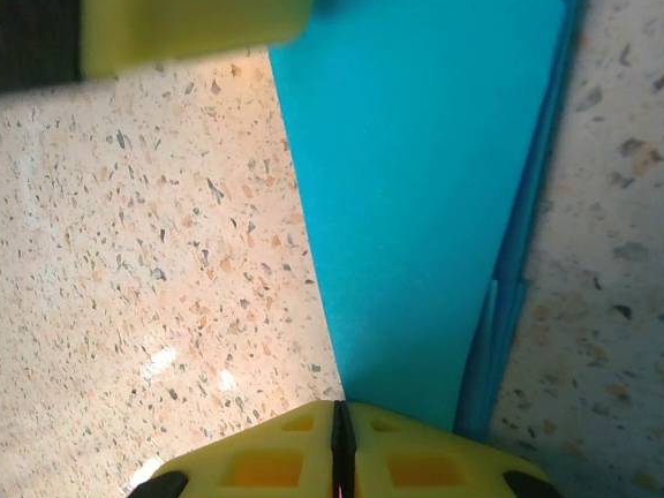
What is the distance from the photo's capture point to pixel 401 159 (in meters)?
0.073

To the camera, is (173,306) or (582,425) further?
(173,306)

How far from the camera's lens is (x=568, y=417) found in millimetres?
67

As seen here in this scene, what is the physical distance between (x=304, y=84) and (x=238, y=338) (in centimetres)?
6.1

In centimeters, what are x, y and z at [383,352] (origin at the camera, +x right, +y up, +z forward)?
(0.9, -1.9, 8.3)

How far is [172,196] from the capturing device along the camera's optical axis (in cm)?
11.6

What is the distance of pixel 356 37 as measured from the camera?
2.88 inches

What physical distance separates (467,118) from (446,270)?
0.024 meters

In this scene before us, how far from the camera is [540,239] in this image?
6.5 centimetres

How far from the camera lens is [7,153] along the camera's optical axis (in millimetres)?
174

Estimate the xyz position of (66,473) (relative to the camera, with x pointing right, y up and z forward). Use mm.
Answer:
(-119, -100, 200)

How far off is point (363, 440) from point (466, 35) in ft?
0.206

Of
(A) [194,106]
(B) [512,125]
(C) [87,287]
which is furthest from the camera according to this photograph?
(C) [87,287]

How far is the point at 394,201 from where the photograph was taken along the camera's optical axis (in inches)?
2.97

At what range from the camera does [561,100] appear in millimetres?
60

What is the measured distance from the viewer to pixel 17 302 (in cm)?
19.7

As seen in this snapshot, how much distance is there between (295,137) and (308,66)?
13 millimetres

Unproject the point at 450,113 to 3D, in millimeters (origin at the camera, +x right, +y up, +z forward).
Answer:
(18, 20, 67)

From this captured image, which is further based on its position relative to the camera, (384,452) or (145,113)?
(145,113)

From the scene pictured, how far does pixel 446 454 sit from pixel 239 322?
59mm

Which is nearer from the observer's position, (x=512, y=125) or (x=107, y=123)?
(x=512, y=125)

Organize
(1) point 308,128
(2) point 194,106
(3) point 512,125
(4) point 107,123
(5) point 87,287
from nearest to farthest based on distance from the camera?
(3) point 512,125 → (1) point 308,128 → (2) point 194,106 → (4) point 107,123 → (5) point 87,287
